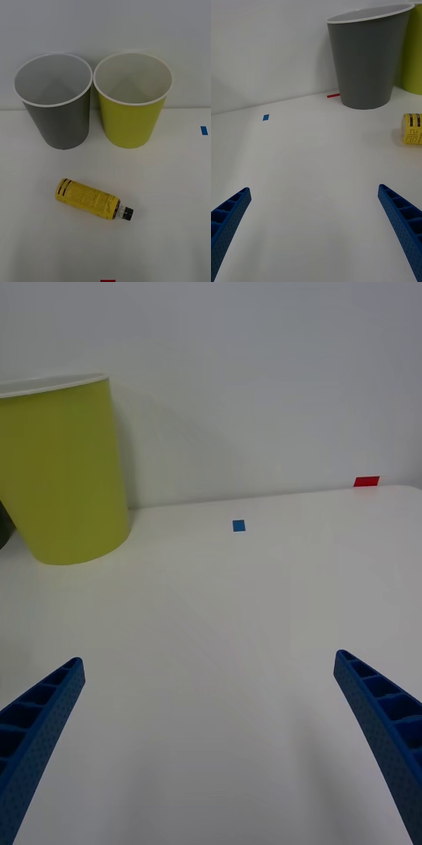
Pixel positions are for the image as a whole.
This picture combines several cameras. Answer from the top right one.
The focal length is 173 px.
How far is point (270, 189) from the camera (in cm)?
34.5
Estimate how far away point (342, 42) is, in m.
0.404
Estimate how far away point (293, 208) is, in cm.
30.3
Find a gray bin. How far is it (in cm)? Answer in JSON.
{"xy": [365, 62], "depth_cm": 41.6}
